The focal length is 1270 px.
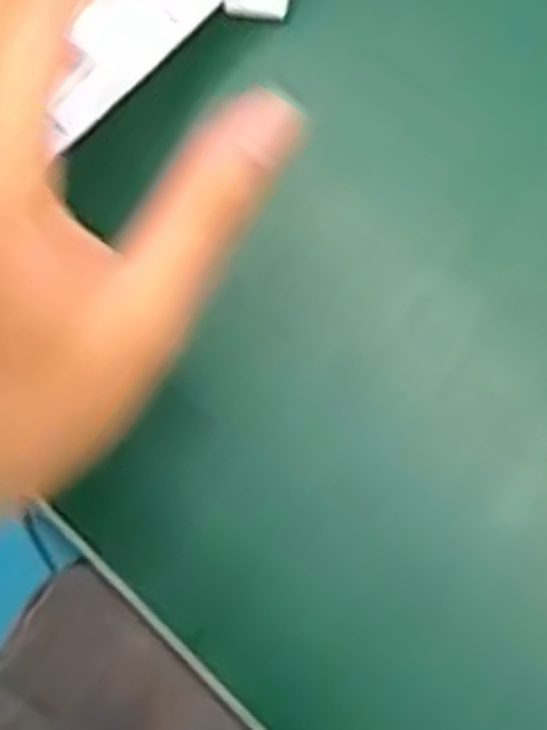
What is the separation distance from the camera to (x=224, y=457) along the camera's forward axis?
1.364 ft

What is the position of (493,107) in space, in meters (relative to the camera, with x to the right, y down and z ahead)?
(0.073, -0.085, 0.409)

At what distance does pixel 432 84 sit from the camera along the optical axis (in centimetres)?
41.1

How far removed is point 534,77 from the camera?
406 mm

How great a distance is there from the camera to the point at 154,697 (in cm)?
55.6

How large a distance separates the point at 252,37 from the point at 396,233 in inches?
3.19

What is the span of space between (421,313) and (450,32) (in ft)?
0.306

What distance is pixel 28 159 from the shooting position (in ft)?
0.921

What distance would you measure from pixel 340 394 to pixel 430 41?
0.120 m

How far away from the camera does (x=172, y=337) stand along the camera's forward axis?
308 millimetres

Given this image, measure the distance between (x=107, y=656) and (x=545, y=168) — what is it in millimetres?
304

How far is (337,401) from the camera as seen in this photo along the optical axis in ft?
1.360

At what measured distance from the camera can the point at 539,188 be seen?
0.407 metres

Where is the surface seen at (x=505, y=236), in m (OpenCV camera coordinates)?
(0.076, -0.042, 0.409)

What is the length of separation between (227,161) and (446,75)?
0.137 metres

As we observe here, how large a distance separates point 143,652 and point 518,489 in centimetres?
22.3

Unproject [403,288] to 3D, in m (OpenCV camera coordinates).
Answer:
(0.043, -0.025, 0.413)

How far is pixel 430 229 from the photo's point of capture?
0.413m
